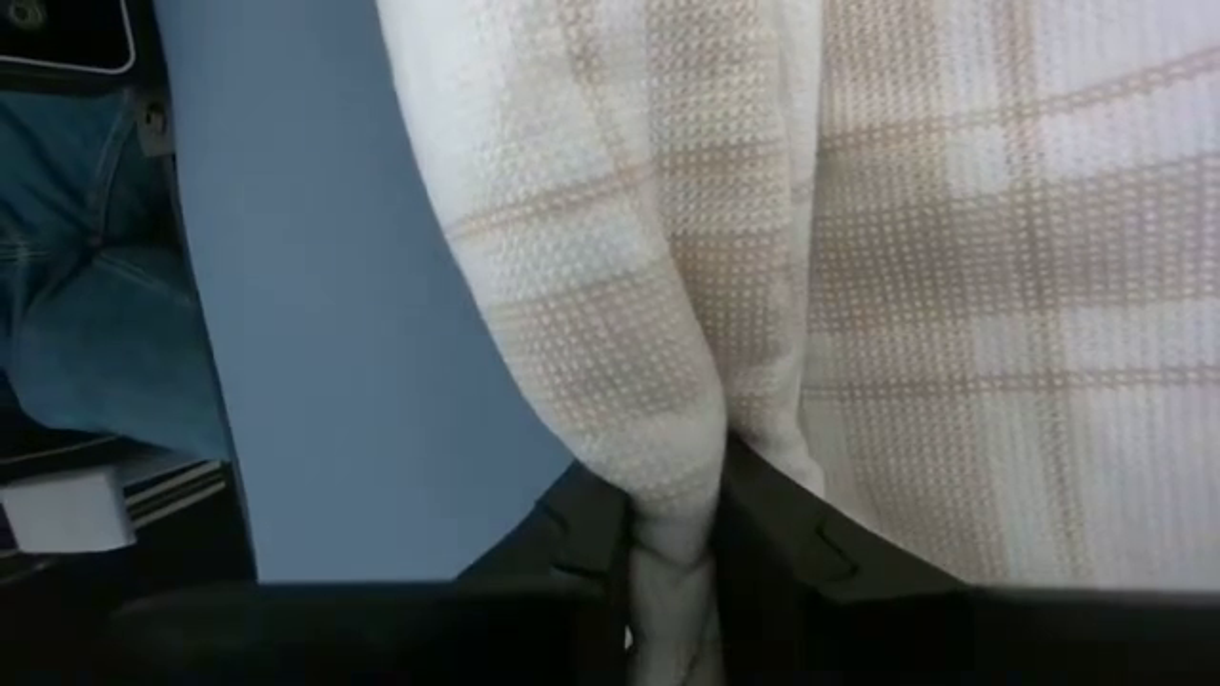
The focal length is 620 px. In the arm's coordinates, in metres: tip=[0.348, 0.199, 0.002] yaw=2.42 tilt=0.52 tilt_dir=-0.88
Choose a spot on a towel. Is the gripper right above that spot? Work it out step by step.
Towel: at (671, 484)
Where the gripper would land: (688, 437)
Offset right in the picture: about 0.011 m (measured in the arm's xy plane; from this camera angle, the point appears left of the landing spot)
Offset up in the picture: about 0.008 m (measured in the arm's xy plane; from this camera angle, the point appears below the landing spot)
Picture right, in the arm's axes = (cos(yaw), sin(yaw)) = (cos(2.42), sin(2.42)) = (-0.751, 0.661)
Picture up, in the arm's axes = (-sin(yaw), cos(yaw)) = (-0.661, -0.751)
Move = offset right * picture right + offset up * picture up = 0.011 * (-0.751, 0.661) + 0.008 * (-0.661, -0.751) = (-0.014, 0.001) m
New position = tip + move = (0.348, 0.199) + (-0.014, 0.001) = (0.334, 0.200) m
Distance to move = sqrt((-0.014)^2 + 0.001^2) = 0.014 m
Lined up (within 0.02 m)? 0.014 < 0.02, so yes
